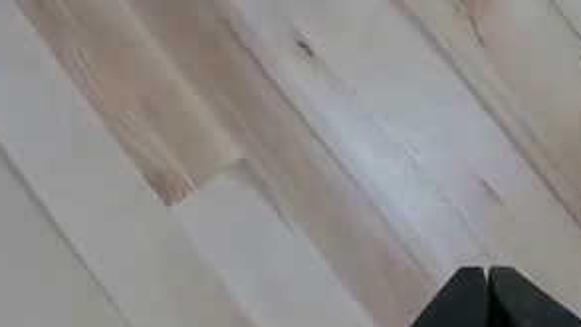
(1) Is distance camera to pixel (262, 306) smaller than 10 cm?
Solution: no
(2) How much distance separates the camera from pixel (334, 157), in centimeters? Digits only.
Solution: 32.9
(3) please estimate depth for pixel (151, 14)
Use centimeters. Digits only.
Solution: 35.8
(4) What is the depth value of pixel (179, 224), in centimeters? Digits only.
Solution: 32.6
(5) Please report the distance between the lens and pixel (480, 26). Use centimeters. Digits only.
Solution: 34.2
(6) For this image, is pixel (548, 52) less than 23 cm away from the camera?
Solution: no
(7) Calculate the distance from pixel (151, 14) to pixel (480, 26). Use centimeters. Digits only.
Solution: 17.4
